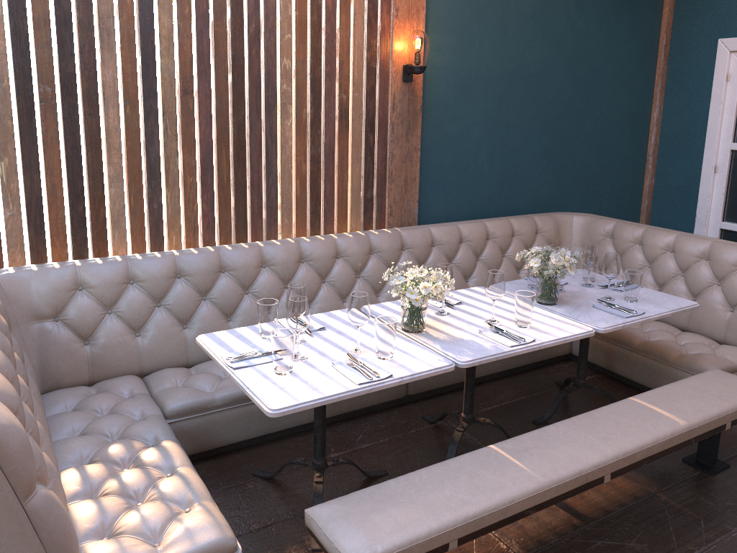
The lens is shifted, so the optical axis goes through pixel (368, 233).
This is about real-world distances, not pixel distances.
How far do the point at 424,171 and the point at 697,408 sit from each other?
2.26m

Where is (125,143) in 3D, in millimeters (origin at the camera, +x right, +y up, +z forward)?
(-1258, 465, 3297)

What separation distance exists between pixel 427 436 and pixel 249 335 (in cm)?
113

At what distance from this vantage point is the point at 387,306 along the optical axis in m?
3.16

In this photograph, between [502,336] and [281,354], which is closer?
[281,354]

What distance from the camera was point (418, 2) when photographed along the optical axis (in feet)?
13.3

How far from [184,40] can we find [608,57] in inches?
135

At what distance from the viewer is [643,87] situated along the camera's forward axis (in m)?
5.42

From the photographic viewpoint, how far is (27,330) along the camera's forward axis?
2.96m

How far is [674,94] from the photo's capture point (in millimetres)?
5422

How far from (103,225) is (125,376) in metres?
0.79

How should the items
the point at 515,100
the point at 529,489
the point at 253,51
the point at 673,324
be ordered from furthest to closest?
1. the point at 515,100
2. the point at 673,324
3. the point at 253,51
4. the point at 529,489

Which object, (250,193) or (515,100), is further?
(515,100)

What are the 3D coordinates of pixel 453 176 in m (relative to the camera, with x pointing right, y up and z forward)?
(0.60, 0.41, 4.51)

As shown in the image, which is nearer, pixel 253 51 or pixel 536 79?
pixel 253 51

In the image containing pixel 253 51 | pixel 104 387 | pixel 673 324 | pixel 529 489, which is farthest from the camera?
pixel 673 324

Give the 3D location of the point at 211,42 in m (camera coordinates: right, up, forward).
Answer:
(-0.86, 1.04, 3.47)

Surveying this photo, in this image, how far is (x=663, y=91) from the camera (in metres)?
5.48

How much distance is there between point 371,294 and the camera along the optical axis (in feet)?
12.8

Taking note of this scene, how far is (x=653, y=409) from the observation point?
274cm

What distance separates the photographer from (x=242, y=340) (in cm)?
268

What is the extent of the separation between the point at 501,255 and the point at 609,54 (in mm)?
1991

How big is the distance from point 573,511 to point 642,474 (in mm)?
499
